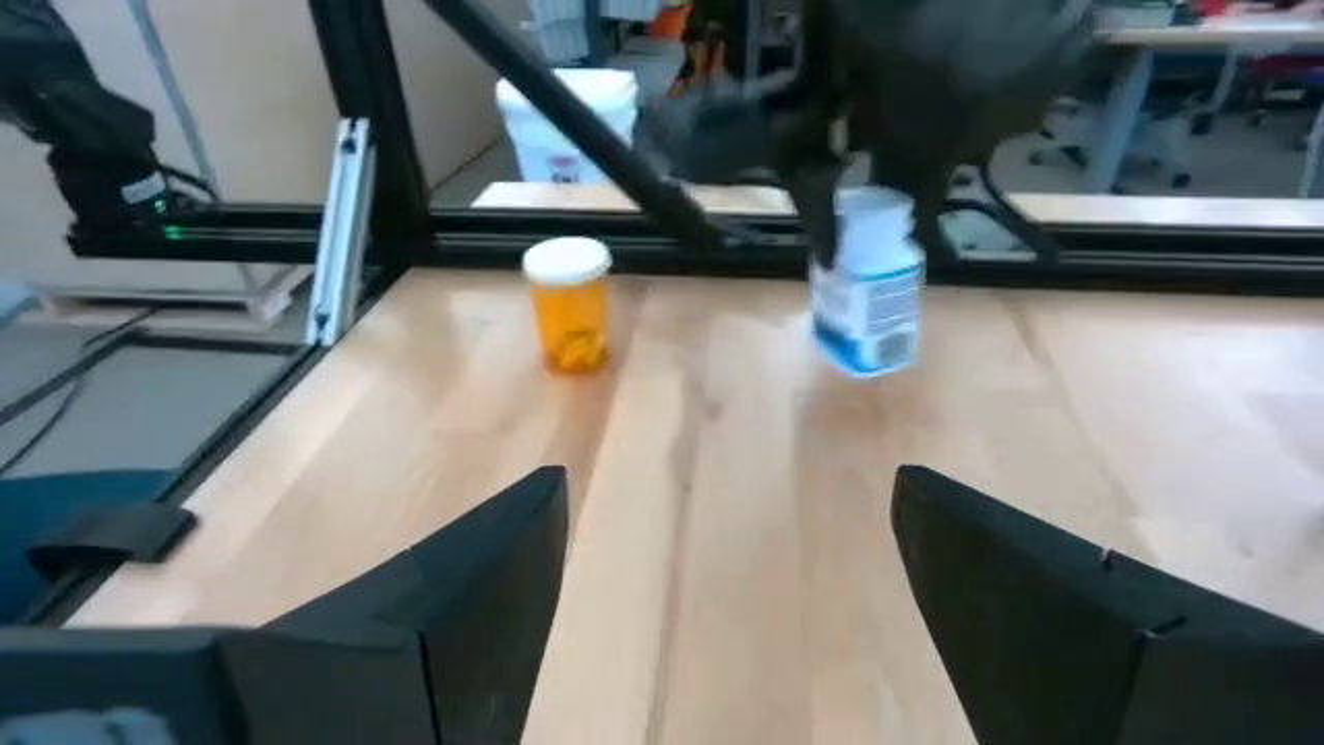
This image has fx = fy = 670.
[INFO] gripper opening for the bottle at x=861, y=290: 5.4cm.
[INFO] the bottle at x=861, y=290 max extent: 9.5cm.
